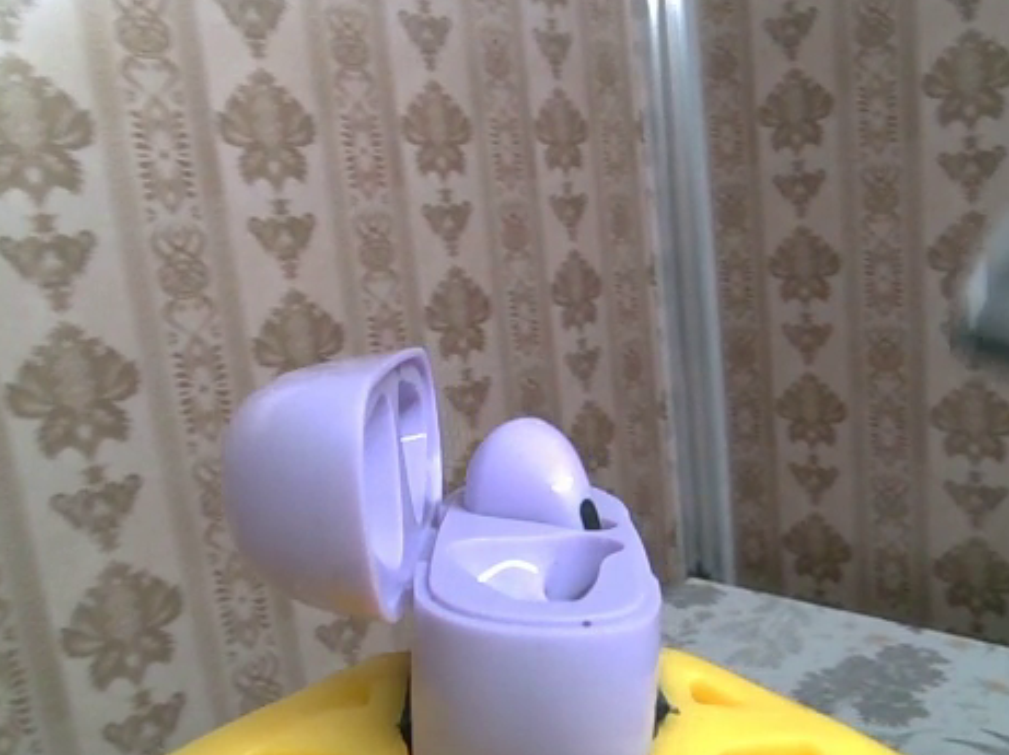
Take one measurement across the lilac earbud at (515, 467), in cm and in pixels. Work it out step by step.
Actual size: about 1.2 cm
Endpoints: (470, 461), (587, 478)
Size in pixels = sqrt((587 - 470)^2 + (478 - 461)^2) = 118 px
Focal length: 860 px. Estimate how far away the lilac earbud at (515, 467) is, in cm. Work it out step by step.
Distance from the camera = focal length * actual size / size in pixels = 860 * 1.2 / 118 = 8.7 cm
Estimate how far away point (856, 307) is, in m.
0.746
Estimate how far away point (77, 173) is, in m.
0.452
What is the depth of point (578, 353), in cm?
75.9
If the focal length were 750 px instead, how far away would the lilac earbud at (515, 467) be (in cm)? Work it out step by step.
Distance from the camera = focal length * actual size / size in pixels = 750 * 1.2 / 118 = 7.6 cm
